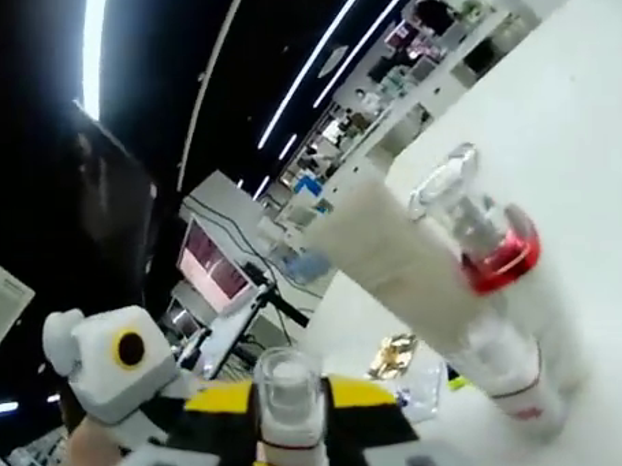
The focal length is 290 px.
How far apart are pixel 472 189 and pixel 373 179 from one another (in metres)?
0.040

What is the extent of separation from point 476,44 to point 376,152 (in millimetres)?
1503

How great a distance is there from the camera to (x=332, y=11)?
355.5cm

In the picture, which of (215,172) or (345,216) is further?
(215,172)

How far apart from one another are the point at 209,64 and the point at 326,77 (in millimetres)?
3100

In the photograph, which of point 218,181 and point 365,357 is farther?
point 218,181

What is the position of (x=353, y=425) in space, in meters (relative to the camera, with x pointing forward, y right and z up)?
(0.070, 0.013, -0.056)

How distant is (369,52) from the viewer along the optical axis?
4.449 metres

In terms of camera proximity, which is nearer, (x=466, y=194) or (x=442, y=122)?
(x=466, y=194)

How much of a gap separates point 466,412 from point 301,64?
5120mm

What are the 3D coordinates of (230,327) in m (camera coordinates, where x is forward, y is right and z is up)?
(0.673, -0.201, -0.235)

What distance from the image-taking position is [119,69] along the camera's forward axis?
1.818 meters

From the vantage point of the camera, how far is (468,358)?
9.5 centimetres

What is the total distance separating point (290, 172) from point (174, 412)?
5.591 m

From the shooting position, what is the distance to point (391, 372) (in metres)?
0.290

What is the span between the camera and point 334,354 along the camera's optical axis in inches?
17.20

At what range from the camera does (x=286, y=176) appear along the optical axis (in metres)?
5.563

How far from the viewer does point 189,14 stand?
6.331ft

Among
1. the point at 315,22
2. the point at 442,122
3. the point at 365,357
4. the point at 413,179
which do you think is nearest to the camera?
the point at 365,357

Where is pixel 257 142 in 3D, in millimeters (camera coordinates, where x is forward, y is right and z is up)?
(5117, -970, 1689)

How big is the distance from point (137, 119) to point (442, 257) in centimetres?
329.8

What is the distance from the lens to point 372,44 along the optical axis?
4.316 metres

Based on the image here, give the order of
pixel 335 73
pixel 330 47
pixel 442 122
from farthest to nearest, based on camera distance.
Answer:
pixel 335 73 → pixel 330 47 → pixel 442 122
